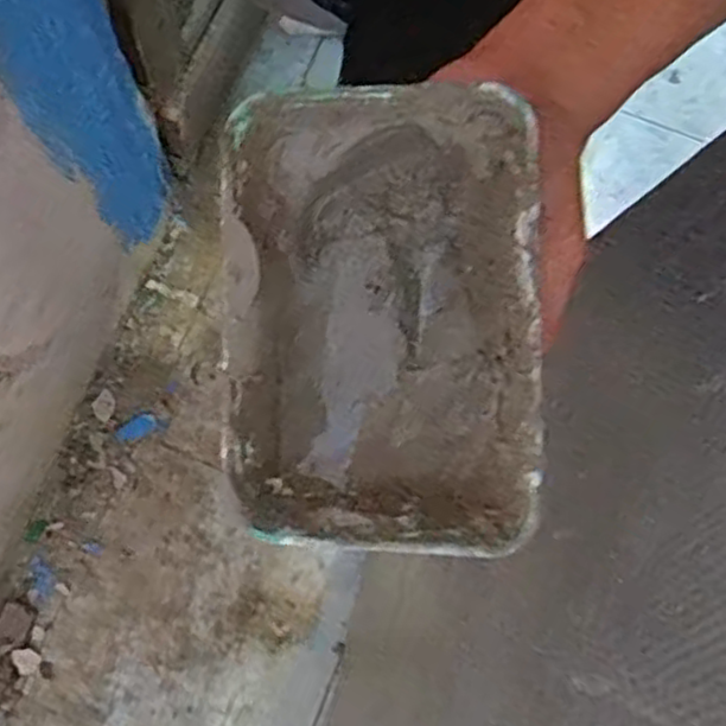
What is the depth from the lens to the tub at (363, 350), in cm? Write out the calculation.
Edges: (381, 84), (381, 552)
Real size across the view ≈ 18.7 cm
Apparent size = 552 − 84 = 468 px
Focal length ≈ 800 px
Distance from the camera = focal length × real size ÷ apparent size = 800 × 18.7 ÷ 468 = 32.0 cm
